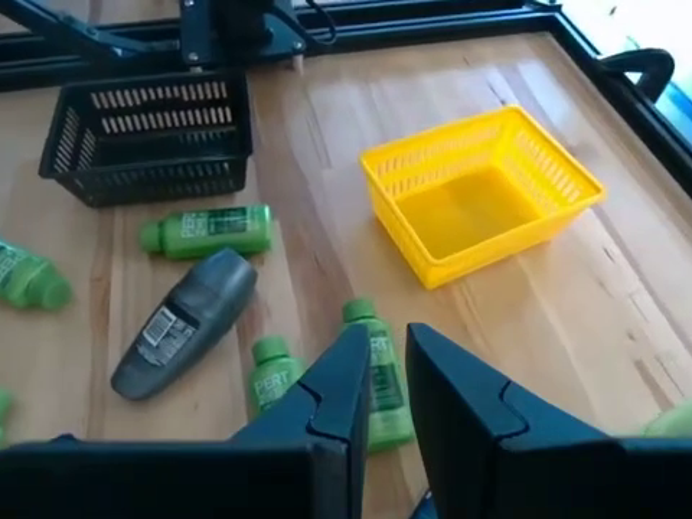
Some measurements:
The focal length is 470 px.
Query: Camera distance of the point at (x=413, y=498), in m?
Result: 0.271
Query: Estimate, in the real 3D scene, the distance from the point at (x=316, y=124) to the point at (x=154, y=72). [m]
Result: 0.191
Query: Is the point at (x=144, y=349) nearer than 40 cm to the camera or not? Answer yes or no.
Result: Yes
